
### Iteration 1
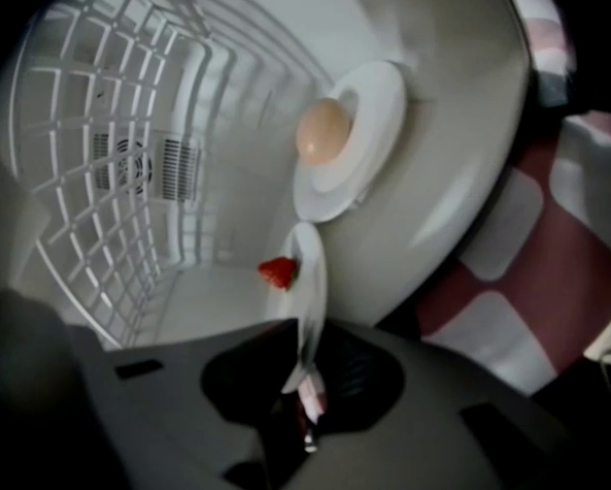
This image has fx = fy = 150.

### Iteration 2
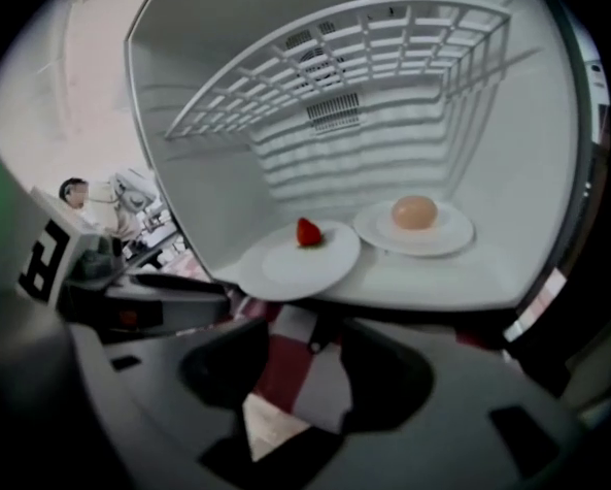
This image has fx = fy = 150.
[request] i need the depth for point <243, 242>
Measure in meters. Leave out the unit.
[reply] 0.27
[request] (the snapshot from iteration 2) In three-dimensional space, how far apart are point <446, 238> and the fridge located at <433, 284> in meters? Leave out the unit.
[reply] 0.06
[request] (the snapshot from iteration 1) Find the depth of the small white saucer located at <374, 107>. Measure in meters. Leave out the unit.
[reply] 0.08
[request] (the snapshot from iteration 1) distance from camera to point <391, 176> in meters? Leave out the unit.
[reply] 0.08
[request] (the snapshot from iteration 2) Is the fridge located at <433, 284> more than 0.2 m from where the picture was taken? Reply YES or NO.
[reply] NO.
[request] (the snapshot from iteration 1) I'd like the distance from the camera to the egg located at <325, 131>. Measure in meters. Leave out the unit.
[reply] 0.10
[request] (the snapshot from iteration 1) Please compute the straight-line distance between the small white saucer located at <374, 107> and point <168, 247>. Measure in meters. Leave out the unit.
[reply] 0.34
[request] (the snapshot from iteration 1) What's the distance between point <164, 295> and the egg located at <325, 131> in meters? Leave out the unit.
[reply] 0.31
